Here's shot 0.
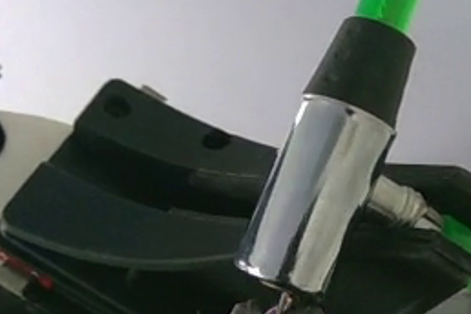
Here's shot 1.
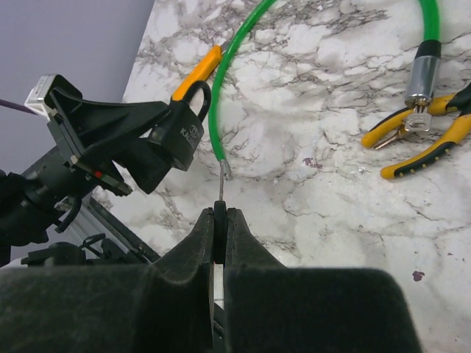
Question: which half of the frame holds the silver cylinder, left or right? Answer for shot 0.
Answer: Right.

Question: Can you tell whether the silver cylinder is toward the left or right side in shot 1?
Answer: Right.

